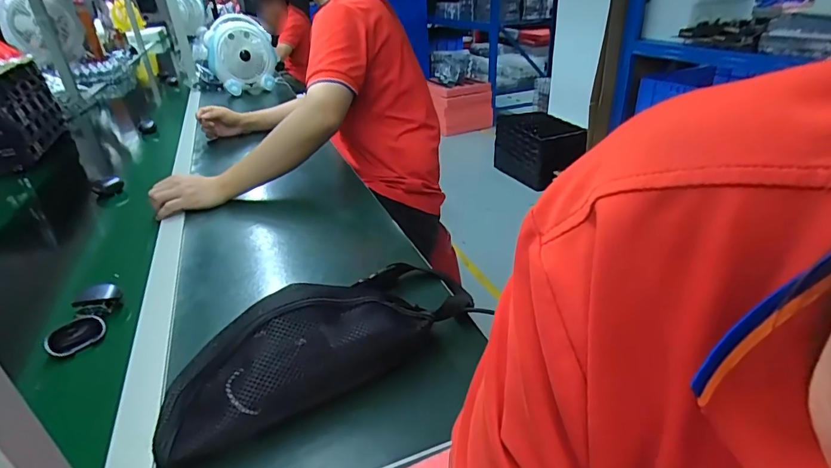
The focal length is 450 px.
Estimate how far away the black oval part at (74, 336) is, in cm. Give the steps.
Edges: (46, 351), (104, 321)
True size: about 7.9 cm
Size in pixels = sqrt((104 - 46)^2 + (351 - 321)^2) = 65 px
Depth = focal length * true size / size in pixels = 450 * 7.9 / 65 = 54.7 cm
